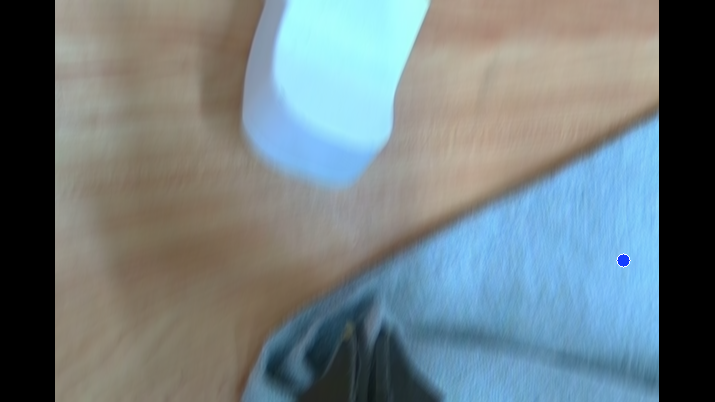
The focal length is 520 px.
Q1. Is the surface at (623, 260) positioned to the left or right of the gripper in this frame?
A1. right

